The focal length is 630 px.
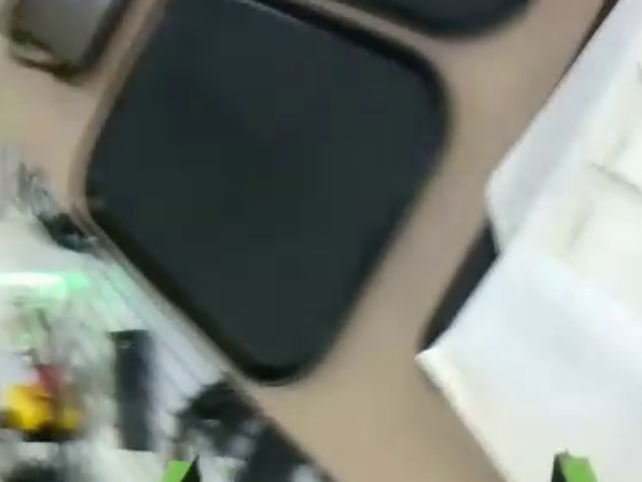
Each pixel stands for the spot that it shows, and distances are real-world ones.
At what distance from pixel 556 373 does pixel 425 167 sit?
5.29 inches

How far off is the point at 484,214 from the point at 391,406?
0.125 metres

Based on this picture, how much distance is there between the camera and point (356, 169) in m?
0.380

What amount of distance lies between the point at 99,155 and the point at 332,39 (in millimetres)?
269

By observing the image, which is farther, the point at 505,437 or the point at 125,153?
the point at 125,153

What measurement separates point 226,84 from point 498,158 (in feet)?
0.725

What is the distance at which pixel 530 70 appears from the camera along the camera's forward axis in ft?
1.046

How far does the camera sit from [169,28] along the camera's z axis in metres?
0.504

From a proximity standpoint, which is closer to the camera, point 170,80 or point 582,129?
point 582,129

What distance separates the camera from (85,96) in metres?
0.593

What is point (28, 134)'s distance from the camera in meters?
0.685

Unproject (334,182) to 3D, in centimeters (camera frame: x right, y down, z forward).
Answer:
(0.8, -3.6, 38.9)

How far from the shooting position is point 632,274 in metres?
0.275

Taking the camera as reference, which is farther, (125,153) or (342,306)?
(125,153)

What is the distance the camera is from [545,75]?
31.3cm

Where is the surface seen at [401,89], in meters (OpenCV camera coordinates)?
(0.047, -0.090, 0.365)

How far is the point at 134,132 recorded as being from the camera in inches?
20.69

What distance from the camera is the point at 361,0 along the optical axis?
0.388 meters

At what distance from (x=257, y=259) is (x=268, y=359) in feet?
0.223

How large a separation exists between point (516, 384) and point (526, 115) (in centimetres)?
14.1

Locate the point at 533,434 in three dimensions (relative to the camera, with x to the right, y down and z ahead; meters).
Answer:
(0.109, 0.098, 0.302)
